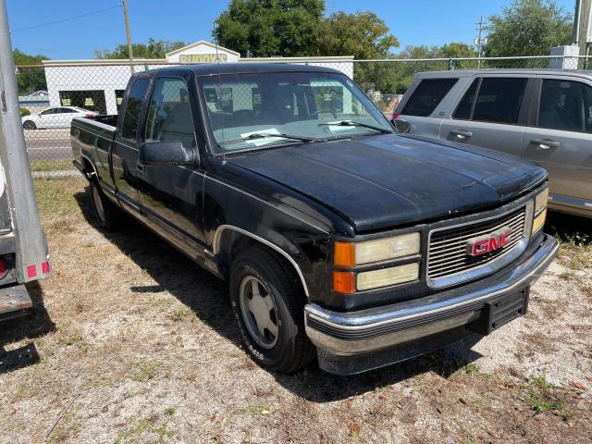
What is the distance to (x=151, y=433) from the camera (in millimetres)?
2758

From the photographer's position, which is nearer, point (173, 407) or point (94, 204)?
point (173, 407)

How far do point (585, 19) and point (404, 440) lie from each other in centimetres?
1163

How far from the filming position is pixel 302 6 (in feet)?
193

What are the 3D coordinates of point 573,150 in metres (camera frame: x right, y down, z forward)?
(2.83, -0.73, 5.20)

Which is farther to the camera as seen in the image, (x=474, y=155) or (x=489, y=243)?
(x=474, y=155)

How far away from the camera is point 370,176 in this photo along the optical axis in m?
2.91

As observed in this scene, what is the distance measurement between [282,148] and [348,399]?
5.56 feet

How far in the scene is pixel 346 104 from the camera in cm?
422

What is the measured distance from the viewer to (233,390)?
3096 millimetres

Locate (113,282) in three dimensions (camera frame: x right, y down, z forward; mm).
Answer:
(-1734, 575, 4836)

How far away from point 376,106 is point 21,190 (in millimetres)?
2830

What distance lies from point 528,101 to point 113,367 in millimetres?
4962

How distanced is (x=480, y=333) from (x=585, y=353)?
1154 mm

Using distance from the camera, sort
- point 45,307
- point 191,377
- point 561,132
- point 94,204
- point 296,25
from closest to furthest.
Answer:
point 191,377 → point 45,307 → point 561,132 → point 94,204 → point 296,25

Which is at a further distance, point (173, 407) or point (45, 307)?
point (45, 307)

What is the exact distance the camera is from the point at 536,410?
2881 mm

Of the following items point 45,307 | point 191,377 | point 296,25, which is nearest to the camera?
point 191,377

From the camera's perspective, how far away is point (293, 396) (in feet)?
9.93

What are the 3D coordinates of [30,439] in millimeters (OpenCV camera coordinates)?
(-1432, 1177, 2752)

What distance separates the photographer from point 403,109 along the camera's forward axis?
6.86 m

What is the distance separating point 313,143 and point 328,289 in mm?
1423

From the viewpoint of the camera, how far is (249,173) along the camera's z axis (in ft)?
10.2
